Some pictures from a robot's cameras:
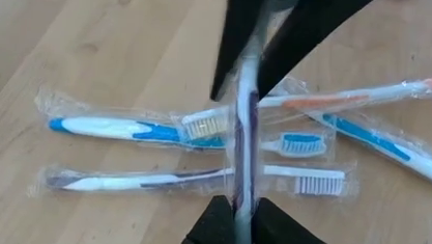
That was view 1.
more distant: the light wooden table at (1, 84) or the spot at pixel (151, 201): light wooden table at (1, 84)
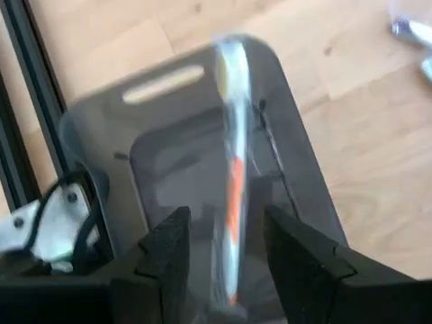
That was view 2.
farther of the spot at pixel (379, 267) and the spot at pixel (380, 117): spot at pixel (380, 117)
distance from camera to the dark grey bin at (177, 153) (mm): 249
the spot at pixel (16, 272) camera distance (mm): 122
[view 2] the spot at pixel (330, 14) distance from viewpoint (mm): 237
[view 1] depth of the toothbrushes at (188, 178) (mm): 211
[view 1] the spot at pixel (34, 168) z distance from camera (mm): 214
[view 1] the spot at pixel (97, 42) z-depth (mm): 260
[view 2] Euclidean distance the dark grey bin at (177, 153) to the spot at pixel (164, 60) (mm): 84
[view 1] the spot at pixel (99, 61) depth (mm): 252
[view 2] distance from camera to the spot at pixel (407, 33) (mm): 227
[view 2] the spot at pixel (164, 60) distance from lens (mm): 257
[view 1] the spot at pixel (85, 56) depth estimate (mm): 254
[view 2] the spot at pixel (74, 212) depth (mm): 204
